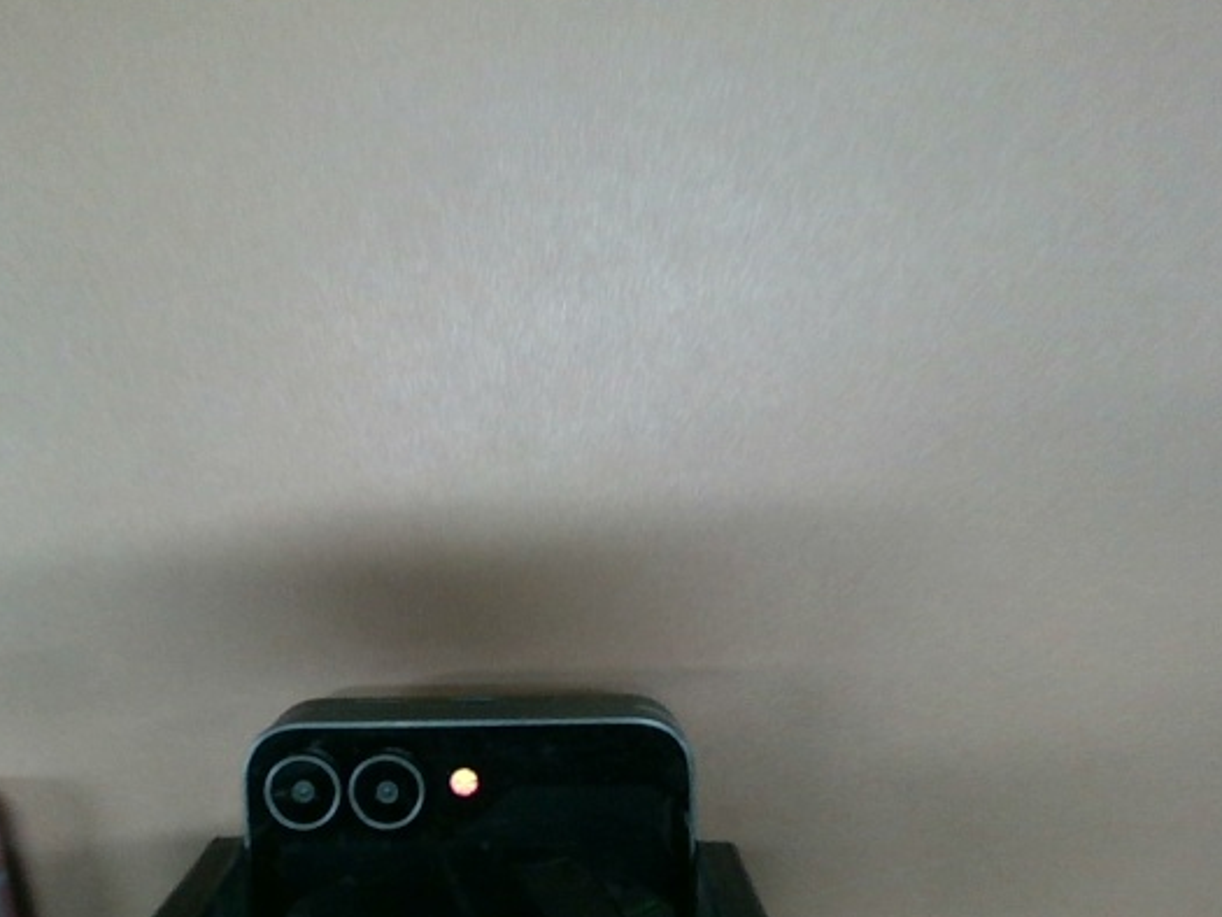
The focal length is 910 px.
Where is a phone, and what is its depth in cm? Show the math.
Pixel: (471, 862)
Edges: (252, 887), (692, 887)
Size in the image = 692 - 252 = 440 px
Actual size ~ 6.8 cm
Distance = focal length * actual size / size in the image = 910 * 6.8 / 440 = 14.1 cm
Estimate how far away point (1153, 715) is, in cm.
17.1
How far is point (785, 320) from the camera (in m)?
0.163
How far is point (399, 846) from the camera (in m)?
0.139
